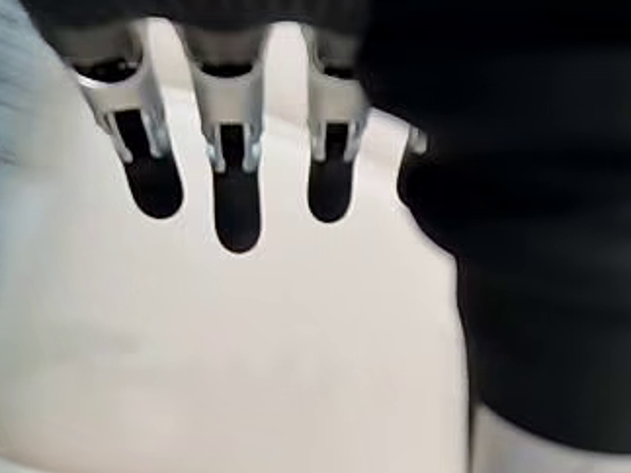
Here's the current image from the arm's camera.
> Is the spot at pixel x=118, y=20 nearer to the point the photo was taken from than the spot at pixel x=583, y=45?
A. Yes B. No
B.
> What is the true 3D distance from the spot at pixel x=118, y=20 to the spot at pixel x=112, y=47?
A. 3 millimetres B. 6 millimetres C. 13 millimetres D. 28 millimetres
D.
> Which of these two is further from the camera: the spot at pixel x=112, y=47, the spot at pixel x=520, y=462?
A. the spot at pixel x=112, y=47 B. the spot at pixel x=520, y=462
A.
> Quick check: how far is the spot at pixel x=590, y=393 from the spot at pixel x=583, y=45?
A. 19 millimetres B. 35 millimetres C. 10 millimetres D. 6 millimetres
B.
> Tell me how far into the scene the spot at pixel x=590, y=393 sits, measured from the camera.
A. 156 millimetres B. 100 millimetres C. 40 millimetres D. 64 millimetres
D.
